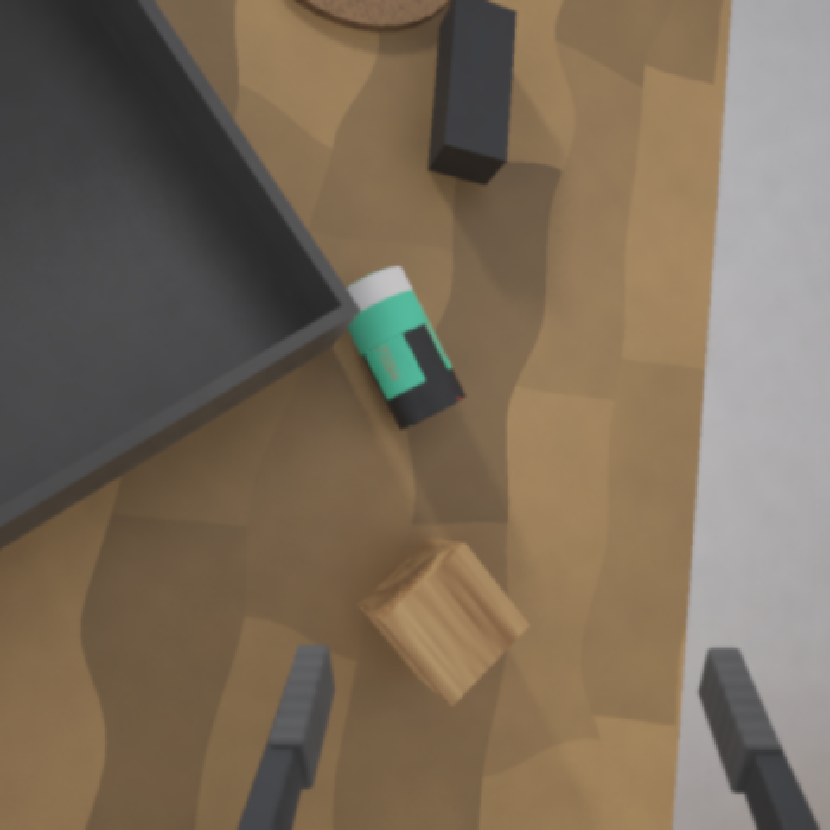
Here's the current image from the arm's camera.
the block @ (472, 90) camera range - 24.2 cm
the battery camera range - 21.5 cm
the block @ (445, 616) camera range - 20.0 cm
the spot at pixel (90, 248) camera range - 20.6 cm
the spot at pixel (306, 140) camera range - 23.8 cm
the spot at pixel (61, 405) camera range - 19.8 cm
